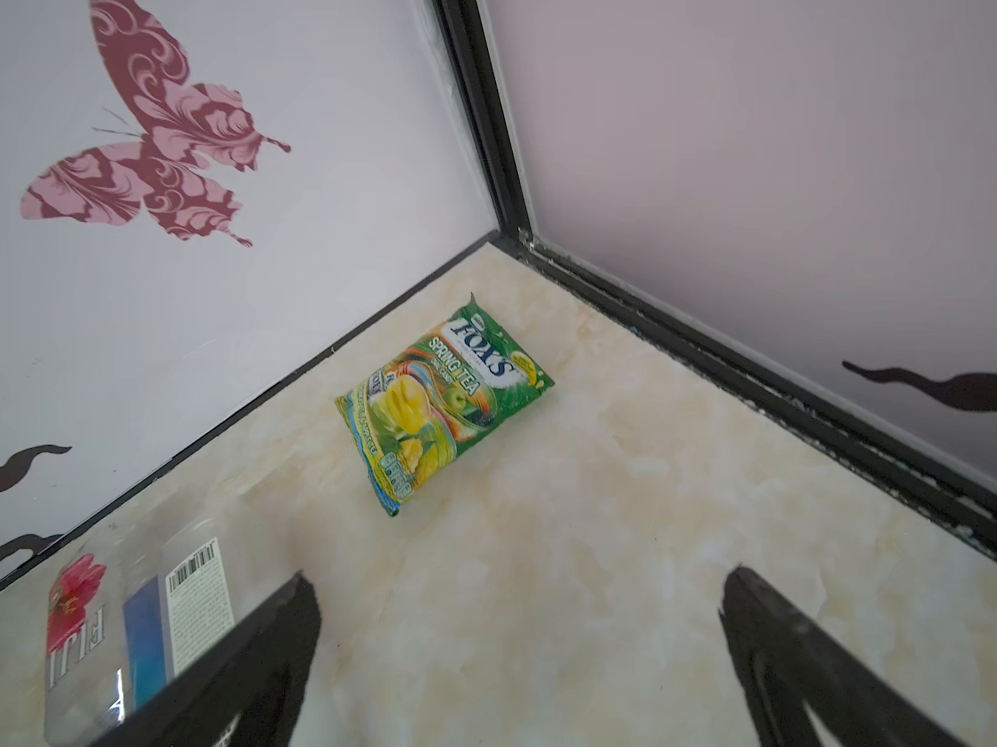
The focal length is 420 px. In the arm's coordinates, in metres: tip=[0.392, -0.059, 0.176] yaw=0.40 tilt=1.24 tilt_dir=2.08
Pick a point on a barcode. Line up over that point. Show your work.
Barcode: pixel (193, 564)
Spot straight below the gripper: (610, 693)
Error right in the image: about -0.231 m
Error up in the image: about 0.060 m
Image right, in the arm's axes = (cos(yaw), sin(yaw)) = (cos(0.40), sin(0.40)) = (0.921, 0.389)
Image up, in the arm's axes = (-sin(yaw), cos(yaw)) = (-0.389, 0.921)
Move = error right * image right + error up * image up = -0.231 * (0.921, 0.389) + 0.060 * (-0.389, 0.921) = (-0.236, -0.035) m
Goal = tip + move = (0.392, -0.059) + (-0.236, -0.035) = (0.156, -0.094) m
Length of the move = sqrt((-0.236)^2 + (-0.035)^2) = 0.239 m
Already lined up (within 0.02 m)? 0.239 >= 0.02, so no
